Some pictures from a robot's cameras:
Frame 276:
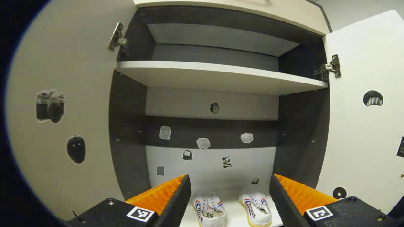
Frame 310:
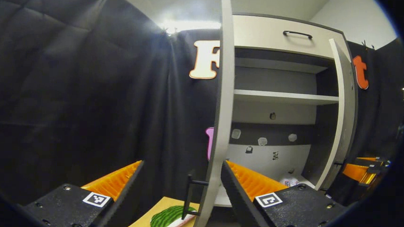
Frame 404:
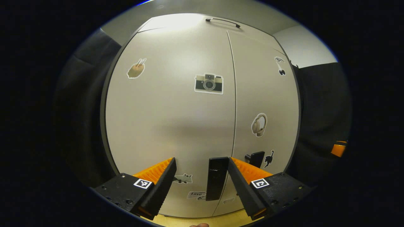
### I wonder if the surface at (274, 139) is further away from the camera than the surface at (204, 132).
Yes

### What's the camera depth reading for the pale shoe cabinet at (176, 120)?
Roughly 149 mm.

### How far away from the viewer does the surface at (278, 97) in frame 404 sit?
I'd estimate 182 mm.

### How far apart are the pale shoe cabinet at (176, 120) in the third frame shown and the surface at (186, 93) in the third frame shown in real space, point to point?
49 mm

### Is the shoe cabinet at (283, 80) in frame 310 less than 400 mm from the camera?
No

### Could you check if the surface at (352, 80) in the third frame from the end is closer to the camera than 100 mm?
No

